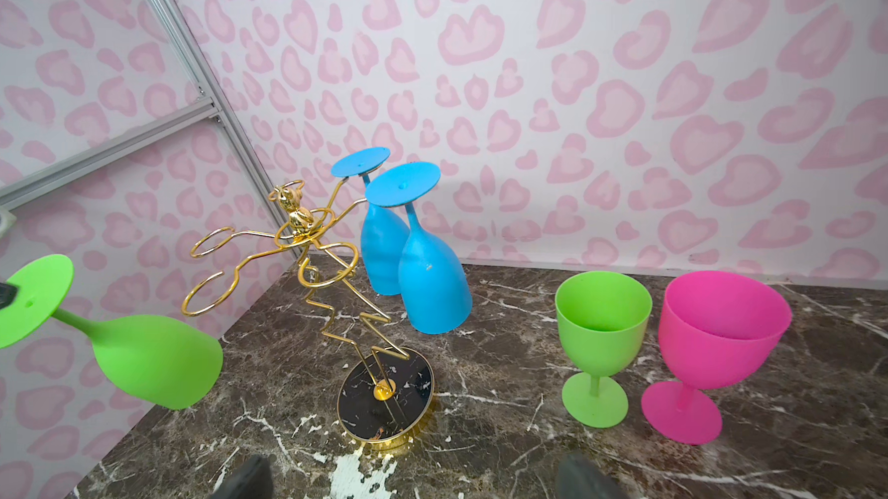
Align with the pink goblet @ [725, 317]: left or right? right
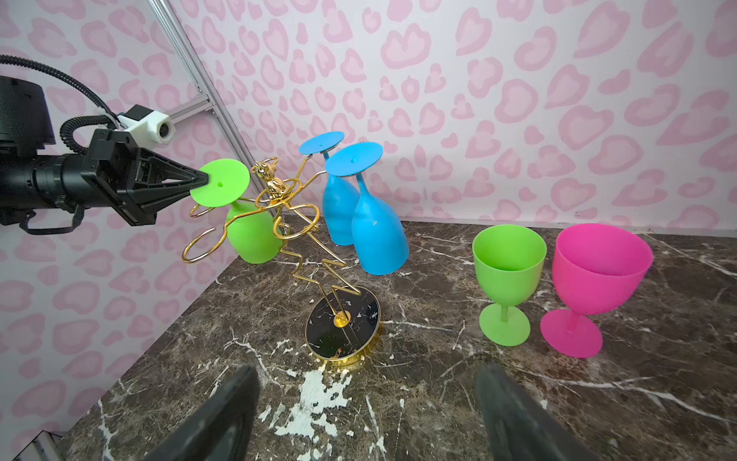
Align with the pink goblet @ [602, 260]: left or right? right
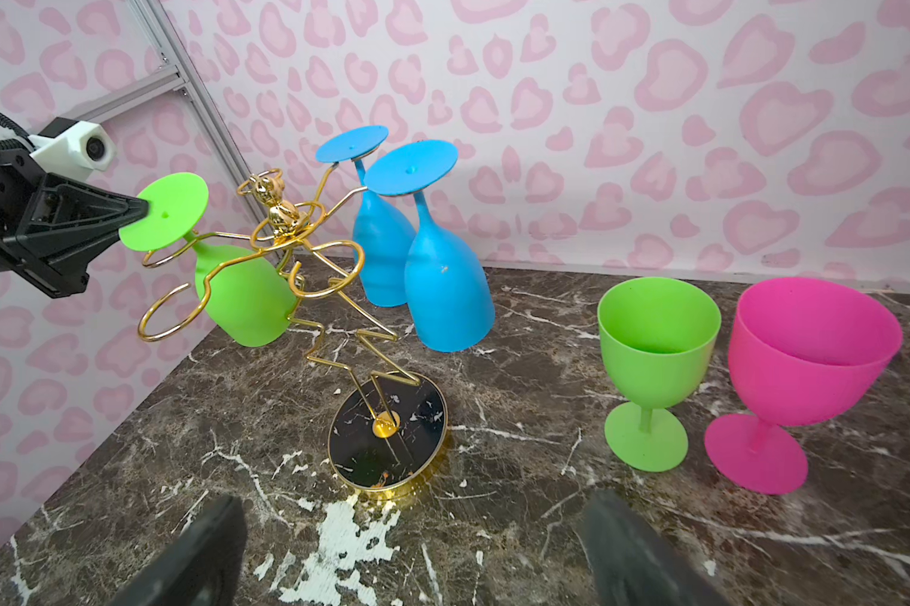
Align with the pink goblet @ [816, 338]: left or right? right
